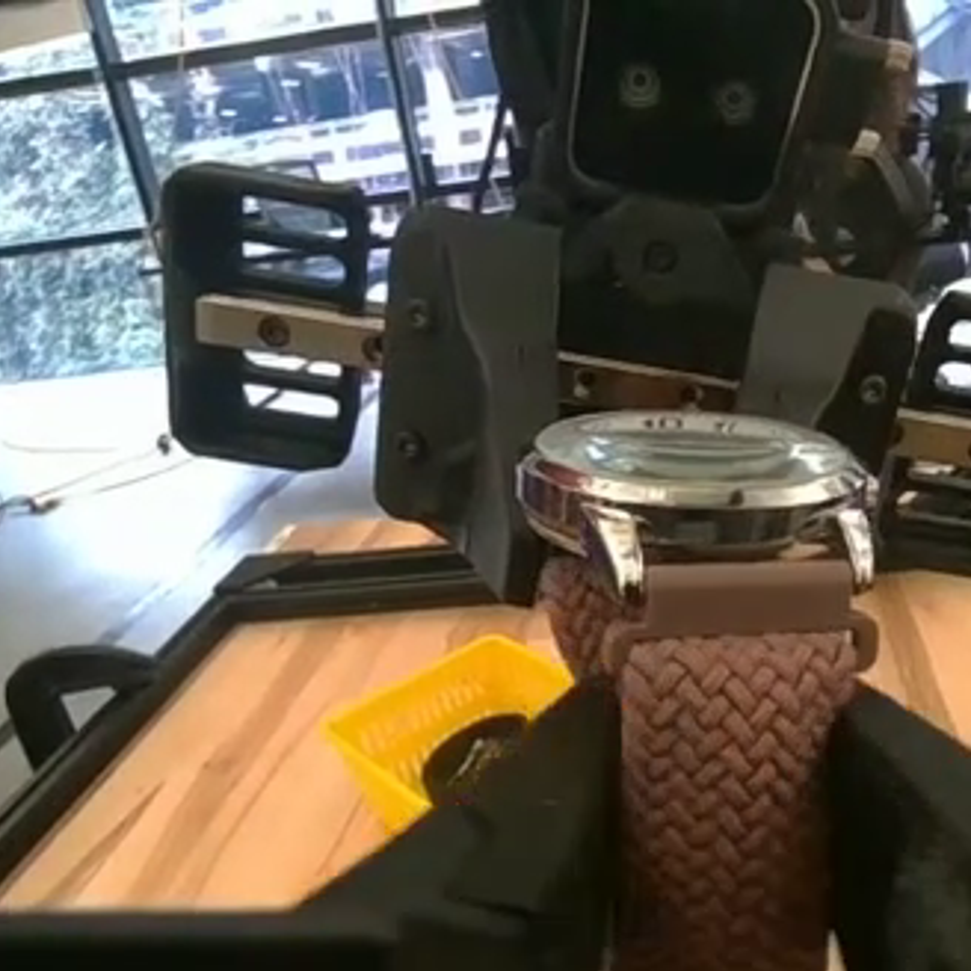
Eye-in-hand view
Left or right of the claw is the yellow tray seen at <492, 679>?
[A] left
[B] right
A

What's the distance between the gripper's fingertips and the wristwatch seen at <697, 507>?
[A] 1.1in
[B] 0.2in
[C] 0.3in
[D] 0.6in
A

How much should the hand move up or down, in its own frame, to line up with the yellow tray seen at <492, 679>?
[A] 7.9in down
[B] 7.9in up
A

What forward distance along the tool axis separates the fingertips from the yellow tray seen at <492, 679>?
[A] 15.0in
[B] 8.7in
A

